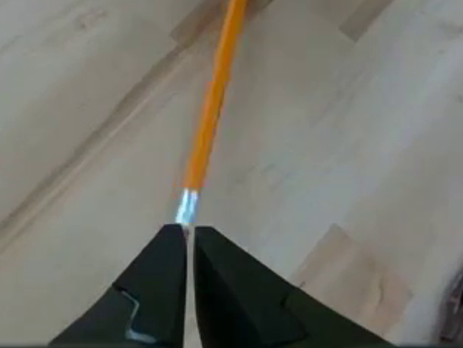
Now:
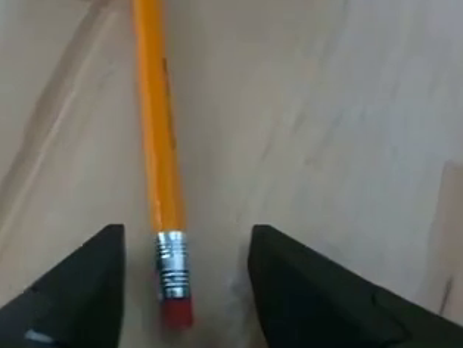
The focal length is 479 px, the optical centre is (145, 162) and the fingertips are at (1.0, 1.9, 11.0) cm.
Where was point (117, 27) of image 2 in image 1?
[189, 66]
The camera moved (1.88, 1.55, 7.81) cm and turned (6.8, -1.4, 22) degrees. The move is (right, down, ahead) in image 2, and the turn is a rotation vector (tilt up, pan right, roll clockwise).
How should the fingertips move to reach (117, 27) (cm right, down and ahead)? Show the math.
Same point in image 1: (189, 66)
Lens distortion: small
Corrected for the turn = (189, 66) rotated by (-6.8, 1.4, -22) degrees = (172, 111)
Disparity in y = 111 - 27 = 84 px
Pixels from centre = 111 - 162 = -51 px
Depth = (focal length * move down - pixels from centre * move ahead) / disparity = (479 * 1.55 - (-51) * 7.81) / 84 = (742.45 - (-398.31)) / 84 = 1140.76 / 84 = 13.6 cm
Right of the camera = (x - centre x) * depth / focal length = (117 - 145) * 13.6 / 479 = -0.8 cm
Down from the camera = (y - centre y) * depth / focal length = (27 - 162) * 13.6 / 479 = -3.8 cm
Offset = (right, down, depth) - fingertips = (-0.8, -3.8, 13.6) - (1.0, 1.9, 11.0) = (-1.8, -5.7, 2.6) cm
Would the fingertips close on that exact spot? no
